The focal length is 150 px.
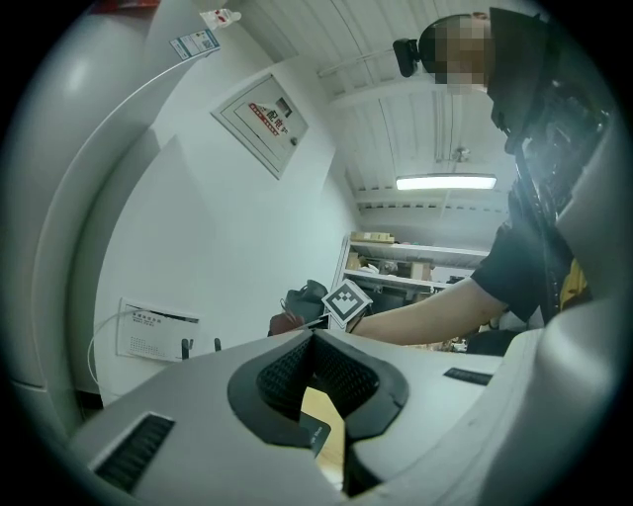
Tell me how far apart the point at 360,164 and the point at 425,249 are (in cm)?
148.6

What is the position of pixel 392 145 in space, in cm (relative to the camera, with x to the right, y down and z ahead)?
(95.7, -136.1, 151.0)

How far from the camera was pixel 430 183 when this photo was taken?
1356 millimetres

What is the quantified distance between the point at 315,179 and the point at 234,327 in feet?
3.629

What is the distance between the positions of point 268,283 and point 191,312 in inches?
16.43

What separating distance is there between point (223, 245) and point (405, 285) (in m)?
2.025

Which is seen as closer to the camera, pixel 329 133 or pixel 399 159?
pixel 329 133

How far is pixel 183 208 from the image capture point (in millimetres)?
428

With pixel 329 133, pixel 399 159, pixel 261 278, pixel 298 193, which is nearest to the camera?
pixel 261 278

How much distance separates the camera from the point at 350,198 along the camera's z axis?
2280 mm

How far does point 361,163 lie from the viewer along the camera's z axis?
1935 millimetres

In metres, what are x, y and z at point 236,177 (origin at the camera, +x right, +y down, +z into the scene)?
(-0.353, -0.346, 0.584)

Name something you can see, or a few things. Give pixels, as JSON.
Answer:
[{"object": "white rectangular wall box", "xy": [156, 332]}]

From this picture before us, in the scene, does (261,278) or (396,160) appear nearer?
(261,278)

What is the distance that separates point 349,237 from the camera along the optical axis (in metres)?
2.118

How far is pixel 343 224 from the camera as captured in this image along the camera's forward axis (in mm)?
2133

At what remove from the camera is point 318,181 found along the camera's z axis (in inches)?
43.99

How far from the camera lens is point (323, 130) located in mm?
1090
